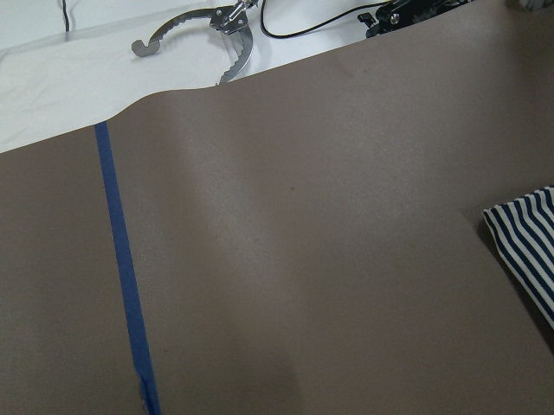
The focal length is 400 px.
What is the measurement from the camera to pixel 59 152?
1.024 feet

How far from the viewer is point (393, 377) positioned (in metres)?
0.219

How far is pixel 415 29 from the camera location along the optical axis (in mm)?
347

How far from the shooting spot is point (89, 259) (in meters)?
0.266

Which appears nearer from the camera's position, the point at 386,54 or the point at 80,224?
the point at 80,224

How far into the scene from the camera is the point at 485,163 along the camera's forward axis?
10.98 inches

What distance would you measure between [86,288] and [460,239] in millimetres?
239

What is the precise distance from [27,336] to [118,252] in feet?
0.235

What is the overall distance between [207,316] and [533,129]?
0.861ft

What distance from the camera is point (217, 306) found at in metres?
0.245

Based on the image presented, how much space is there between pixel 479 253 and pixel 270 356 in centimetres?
14.2

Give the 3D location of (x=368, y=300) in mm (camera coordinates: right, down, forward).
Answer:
(54, 54, 240)

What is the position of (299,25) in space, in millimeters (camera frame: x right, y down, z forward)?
(28, -240, 524)

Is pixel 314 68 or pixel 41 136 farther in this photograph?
pixel 41 136

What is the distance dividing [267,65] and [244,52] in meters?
0.031

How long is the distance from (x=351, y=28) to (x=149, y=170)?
0.351 meters

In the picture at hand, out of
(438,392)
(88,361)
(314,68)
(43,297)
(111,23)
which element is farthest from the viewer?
(111,23)

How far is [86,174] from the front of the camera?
300 millimetres

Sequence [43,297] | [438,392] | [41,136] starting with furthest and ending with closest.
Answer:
[41,136]
[43,297]
[438,392]

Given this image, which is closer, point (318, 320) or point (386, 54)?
point (318, 320)

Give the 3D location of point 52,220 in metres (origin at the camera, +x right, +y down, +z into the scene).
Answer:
(-0.158, 0.008, 0.283)

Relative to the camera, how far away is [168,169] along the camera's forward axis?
29.6cm

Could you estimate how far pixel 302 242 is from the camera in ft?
0.856
